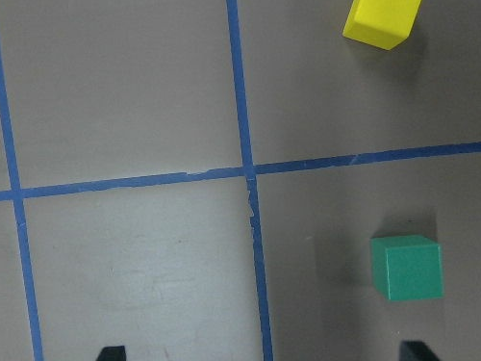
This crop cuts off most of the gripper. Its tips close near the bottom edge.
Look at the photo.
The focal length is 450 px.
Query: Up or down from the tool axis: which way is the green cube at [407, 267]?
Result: down
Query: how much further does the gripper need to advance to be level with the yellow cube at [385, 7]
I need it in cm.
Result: 24.6
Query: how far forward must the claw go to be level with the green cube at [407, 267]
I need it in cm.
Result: 23.9
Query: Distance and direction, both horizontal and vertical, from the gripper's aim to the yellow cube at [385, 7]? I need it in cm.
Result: 12.3 right; 19.1 up
